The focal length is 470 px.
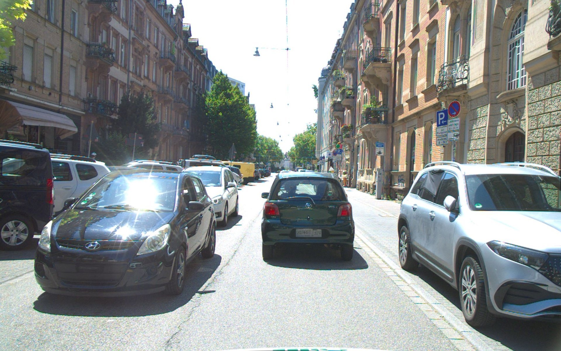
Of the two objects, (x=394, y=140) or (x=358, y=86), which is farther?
(x=358, y=86)

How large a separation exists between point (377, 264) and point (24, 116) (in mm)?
20840

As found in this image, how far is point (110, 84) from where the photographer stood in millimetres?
36351

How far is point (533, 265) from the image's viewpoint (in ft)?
14.5

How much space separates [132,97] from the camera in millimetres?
35228

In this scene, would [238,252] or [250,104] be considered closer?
[238,252]

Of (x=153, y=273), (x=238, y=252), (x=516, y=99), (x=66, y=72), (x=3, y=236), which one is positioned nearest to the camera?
(x=153, y=273)

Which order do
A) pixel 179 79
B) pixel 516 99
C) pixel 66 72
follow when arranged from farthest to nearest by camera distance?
1. pixel 179 79
2. pixel 66 72
3. pixel 516 99

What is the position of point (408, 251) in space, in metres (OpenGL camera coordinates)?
(2.03, -1.23, -7.73)

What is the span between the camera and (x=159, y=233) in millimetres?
5739

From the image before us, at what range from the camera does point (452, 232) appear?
5.55 metres

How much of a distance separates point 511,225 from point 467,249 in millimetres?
550

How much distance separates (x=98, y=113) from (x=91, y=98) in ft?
4.49

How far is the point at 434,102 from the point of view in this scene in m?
19.6

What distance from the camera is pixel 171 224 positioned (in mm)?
5879

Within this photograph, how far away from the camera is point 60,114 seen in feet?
90.5

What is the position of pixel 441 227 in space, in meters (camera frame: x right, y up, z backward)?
(2.00, -0.67, -6.04)

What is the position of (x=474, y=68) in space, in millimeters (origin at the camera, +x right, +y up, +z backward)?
(6033, 3170, -14993)

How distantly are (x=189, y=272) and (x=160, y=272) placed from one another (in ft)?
2.16

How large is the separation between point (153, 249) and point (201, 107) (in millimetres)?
57584

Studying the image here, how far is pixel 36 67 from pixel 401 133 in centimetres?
2033

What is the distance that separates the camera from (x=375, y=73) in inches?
1122
